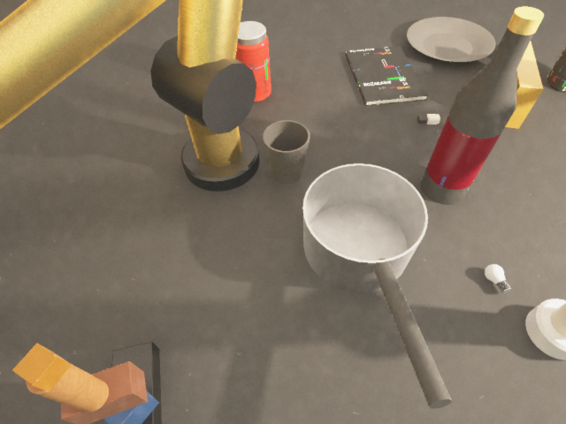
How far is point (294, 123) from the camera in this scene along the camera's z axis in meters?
0.635

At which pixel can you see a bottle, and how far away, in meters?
[479,115], 0.487 meters

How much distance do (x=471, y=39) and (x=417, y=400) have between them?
864 mm

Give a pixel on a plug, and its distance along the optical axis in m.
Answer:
(429, 118), 0.742 m

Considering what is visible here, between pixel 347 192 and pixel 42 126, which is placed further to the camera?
pixel 42 126

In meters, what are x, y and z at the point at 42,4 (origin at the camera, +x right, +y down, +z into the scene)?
(-0.265, -0.228, 0.410)

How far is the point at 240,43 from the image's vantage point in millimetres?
705

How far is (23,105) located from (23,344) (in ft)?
1.052

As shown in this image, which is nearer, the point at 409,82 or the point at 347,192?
the point at 347,192

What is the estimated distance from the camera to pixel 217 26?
481 millimetres

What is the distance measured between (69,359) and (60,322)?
0.058 metres

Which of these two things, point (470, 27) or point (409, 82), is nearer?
point (409, 82)

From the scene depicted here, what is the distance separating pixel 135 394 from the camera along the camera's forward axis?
36.4cm

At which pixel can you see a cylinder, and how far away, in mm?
(76, 390), 305 mm

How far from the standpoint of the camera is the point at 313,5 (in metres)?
1.064

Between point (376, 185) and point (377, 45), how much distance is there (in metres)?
0.516

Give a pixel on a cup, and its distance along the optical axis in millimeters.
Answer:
[286,140], 665 millimeters

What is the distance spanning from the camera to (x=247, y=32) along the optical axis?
0.707m

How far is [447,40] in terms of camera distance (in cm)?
93.1

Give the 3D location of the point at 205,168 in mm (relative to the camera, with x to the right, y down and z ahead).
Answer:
(-135, -77, 651)

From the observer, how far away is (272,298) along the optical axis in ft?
1.779
